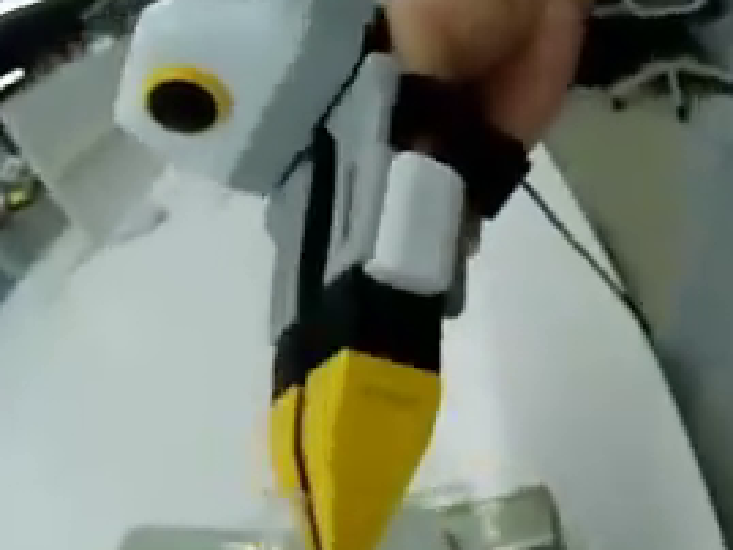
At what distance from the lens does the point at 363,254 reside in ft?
0.451

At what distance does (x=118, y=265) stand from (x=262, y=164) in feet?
2.863

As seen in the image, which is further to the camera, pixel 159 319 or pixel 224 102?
pixel 159 319

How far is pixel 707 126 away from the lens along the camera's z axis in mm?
269

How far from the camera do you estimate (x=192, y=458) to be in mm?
439

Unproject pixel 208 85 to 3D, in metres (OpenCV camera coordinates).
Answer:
(-0.046, -0.057, 0.162)

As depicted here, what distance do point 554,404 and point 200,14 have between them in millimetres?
297

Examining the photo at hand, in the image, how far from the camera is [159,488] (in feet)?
1.393

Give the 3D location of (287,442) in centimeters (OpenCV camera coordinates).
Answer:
(-2.1, 4.4, 14.6)

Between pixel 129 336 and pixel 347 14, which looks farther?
pixel 129 336

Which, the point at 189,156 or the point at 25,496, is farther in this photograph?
the point at 25,496

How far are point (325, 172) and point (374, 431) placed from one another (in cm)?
9.3

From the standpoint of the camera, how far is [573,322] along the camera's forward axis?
0.396m

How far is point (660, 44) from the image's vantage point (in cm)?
242.8

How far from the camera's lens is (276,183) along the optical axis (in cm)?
20.3

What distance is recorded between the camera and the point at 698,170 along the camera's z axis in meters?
0.285

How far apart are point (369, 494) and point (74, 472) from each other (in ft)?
1.606

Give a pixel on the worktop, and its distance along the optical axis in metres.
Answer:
(61, 535), 0.420 metres
